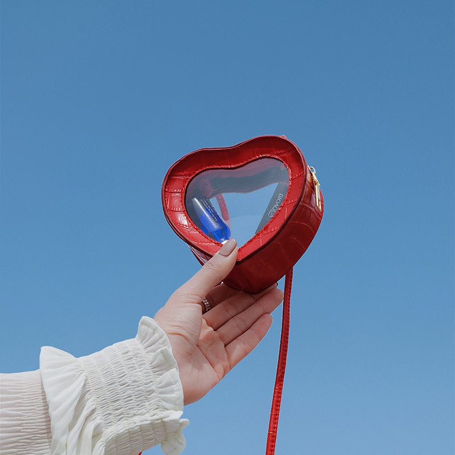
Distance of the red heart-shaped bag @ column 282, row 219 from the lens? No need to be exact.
Depth: 56 centimetres.
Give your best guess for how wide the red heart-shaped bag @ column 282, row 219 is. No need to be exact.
Probably around 14 centimetres.
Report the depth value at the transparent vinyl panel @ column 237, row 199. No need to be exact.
60 centimetres, roughly.
